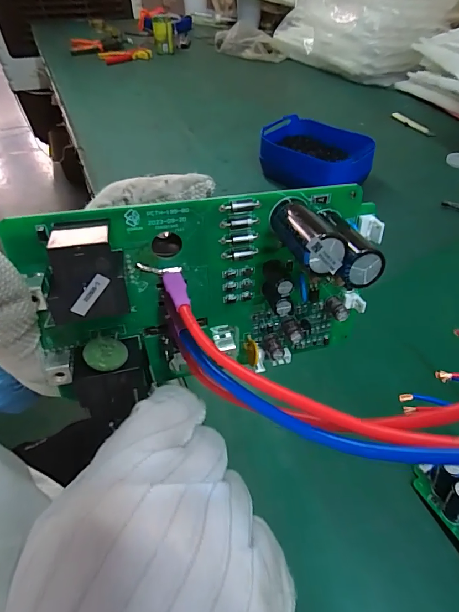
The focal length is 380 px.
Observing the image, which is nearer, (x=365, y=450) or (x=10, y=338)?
(x=365, y=450)

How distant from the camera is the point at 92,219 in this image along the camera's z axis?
0.144 meters

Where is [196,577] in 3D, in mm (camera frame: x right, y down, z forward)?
(-9, 75, 113)

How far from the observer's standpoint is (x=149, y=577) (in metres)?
0.110

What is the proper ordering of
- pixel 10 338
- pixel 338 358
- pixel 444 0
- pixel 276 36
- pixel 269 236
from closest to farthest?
1. pixel 10 338
2. pixel 269 236
3. pixel 338 358
4. pixel 444 0
5. pixel 276 36

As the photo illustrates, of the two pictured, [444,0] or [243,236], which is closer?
[243,236]

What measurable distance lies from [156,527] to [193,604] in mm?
22

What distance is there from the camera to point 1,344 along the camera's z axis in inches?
5.68

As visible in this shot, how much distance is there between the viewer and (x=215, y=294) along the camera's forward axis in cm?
17.8

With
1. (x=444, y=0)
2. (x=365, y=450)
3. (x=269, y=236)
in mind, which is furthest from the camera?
(x=444, y=0)

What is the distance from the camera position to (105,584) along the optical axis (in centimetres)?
11.0

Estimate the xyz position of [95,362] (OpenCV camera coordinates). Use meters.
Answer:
(-0.053, 0.022, 0.159)

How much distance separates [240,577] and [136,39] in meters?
1.769

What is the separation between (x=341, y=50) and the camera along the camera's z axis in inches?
42.30

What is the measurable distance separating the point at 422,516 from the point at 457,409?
299 mm

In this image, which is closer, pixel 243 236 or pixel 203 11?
pixel 243 236

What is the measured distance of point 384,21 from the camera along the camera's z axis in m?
1.005

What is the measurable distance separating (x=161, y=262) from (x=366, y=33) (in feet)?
3.898

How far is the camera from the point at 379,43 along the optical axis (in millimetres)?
1031

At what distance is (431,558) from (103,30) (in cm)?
189.1

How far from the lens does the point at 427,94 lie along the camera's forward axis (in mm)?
984

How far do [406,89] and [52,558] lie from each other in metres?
1.299

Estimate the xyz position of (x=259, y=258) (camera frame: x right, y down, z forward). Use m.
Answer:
(0.014, -0.022, 0.171)
